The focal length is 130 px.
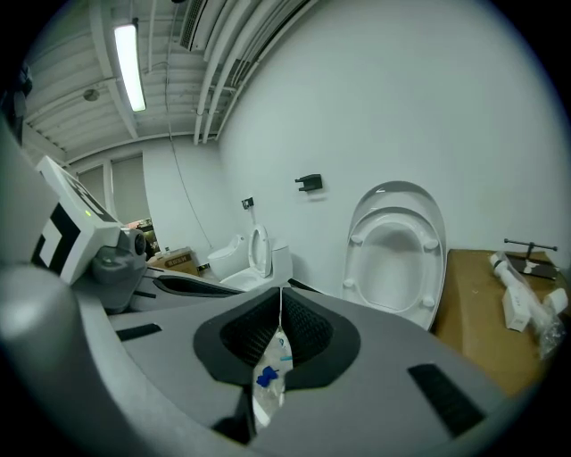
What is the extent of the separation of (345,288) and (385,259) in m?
0.206

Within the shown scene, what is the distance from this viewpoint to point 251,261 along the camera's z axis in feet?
4.280

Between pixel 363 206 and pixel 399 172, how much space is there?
11.76 inches

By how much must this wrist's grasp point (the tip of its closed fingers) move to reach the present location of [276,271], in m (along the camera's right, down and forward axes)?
(-0.047, 0.350, 0.991)

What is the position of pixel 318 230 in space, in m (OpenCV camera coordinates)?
(0.282, 0.053, 1.048)

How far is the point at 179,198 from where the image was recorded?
2.191 meters

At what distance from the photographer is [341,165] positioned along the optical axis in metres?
0.754

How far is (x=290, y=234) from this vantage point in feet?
4.446

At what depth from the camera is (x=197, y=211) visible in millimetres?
2394

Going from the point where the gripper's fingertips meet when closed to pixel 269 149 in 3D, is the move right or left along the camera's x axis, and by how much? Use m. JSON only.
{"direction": "left", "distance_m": 0.120}

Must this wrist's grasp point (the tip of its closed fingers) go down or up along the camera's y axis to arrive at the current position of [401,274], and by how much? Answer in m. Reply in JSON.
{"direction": "down", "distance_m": 0.133}

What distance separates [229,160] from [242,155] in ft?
1.919

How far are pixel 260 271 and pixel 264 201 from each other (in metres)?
0.823

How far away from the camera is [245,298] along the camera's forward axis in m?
0.086

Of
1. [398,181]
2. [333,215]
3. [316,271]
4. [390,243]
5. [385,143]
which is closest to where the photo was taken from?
[398,181]

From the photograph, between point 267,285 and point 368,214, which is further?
point 267,285

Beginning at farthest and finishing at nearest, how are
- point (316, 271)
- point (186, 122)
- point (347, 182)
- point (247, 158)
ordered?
point (186, 122) → point (247, 158) → point (316, 271) → point (347, 182)

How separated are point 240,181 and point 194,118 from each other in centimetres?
163.8

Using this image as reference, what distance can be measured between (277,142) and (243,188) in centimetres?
103.7

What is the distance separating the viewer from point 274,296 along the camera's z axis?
9.8cm

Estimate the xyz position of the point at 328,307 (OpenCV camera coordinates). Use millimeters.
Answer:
(28, 51, 72)

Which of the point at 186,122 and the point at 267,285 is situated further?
the point at 186,122

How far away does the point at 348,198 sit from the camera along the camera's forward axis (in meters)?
0.779

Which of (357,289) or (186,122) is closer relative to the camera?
(357,289)

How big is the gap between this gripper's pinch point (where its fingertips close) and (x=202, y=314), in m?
0.061

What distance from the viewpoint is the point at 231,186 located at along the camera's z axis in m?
2.375

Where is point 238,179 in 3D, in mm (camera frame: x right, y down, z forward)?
(-702, -709, 2044)
